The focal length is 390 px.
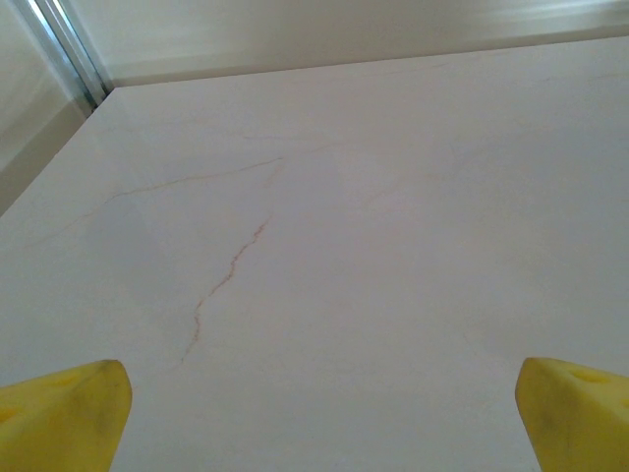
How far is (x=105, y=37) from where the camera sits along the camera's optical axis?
0.412 metres

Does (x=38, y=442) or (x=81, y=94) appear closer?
(x=38, y=442)

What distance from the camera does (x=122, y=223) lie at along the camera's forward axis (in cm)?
27.0

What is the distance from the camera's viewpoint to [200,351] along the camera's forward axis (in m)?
0.193

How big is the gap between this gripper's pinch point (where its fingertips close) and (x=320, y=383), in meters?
0.086

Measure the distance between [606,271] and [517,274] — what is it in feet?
0.139

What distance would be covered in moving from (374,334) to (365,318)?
0.010 meters

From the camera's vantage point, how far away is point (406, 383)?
0.551 ft

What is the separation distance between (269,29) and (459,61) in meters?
0.192

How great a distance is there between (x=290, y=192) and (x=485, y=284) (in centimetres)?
13.7

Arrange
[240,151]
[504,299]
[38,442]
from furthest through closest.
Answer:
[240,151]
[504,299]
[38,442]

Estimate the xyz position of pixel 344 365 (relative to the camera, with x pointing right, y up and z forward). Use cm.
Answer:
(1.4, -6.0, 17.8)

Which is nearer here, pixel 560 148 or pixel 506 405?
pixel 506 405

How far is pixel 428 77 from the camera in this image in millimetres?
354

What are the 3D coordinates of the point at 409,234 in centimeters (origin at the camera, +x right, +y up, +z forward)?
(5.5, 0.1, 22.6)

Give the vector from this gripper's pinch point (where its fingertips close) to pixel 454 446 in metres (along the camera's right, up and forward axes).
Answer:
(0.053, -0.047, 0.055)

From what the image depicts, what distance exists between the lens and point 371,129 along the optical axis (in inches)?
12.10

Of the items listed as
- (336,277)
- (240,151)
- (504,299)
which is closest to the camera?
(504,299)

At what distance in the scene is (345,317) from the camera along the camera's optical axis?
195mm

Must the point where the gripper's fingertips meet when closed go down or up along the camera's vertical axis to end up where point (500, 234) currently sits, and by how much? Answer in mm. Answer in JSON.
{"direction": "up", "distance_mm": 35}

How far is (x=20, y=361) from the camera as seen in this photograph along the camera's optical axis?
0.666 feet

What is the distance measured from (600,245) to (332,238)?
144 mm

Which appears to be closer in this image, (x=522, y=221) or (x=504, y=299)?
(x=504, y=299)

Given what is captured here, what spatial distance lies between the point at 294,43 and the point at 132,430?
0.377m

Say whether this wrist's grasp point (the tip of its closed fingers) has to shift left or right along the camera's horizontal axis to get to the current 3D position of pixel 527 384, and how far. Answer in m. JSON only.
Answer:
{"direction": "right", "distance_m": 0.048}

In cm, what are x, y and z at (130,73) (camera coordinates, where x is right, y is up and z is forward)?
(-21.1, 18.6, 43.8)

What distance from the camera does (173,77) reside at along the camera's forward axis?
437 mm
